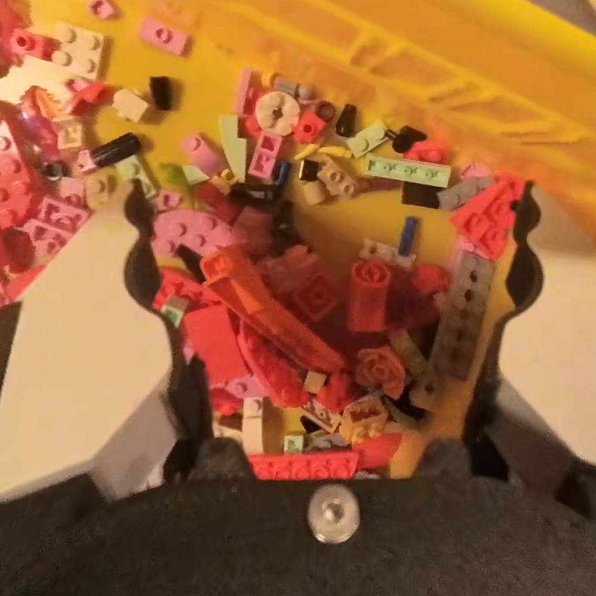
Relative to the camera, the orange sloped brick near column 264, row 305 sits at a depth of 163mm.
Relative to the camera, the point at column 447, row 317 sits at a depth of 168mm.
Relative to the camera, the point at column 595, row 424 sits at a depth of 64mm.
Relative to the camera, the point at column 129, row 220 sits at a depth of 112mm.
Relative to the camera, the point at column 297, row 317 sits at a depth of 180mm.
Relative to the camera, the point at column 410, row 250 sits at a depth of 168mm.
